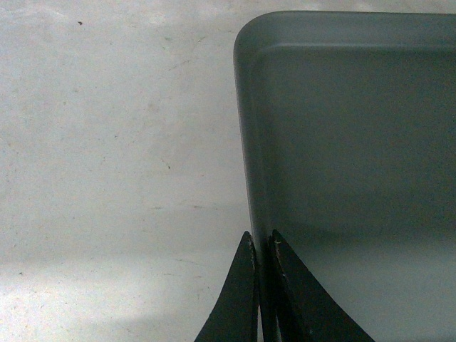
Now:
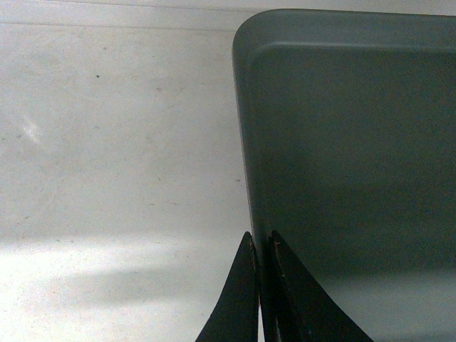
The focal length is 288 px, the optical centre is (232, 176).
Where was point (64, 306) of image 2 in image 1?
out of view
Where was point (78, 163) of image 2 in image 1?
[43, 143]
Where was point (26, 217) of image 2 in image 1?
out of view
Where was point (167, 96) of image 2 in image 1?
[180, 48]
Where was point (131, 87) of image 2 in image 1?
[128, 37]
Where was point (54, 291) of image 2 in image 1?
out of view
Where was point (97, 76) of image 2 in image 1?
[80, 23]
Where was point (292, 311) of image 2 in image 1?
on the gripper
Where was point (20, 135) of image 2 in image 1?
out of view
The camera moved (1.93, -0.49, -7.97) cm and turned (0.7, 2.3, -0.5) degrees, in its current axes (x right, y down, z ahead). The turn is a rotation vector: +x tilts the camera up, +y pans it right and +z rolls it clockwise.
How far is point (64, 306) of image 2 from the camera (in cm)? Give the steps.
Match in image 1: out of view, so can't triangulate
Estimated depth ~ 16.4 cm
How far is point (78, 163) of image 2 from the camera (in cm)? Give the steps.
Match in image 1: (43, 143)
Lens distortion: small
With the camera's turn undone = (43, 143) rotated by (-0.7, -2.3, 0.5) degrees = (27, 144)
Shift in x = 27 - 78 = -51 px
Pixels from centre = 27 - 232 = -205 px
Depth = (focal length * move right - pixels from centre * move ahead) / shift = (288 * 1.93 - (-205) * (-7.97)) / (-51) = (555.84 - 1633.85) / (-51) = -1078.01 / (-51) = 21.1 cm
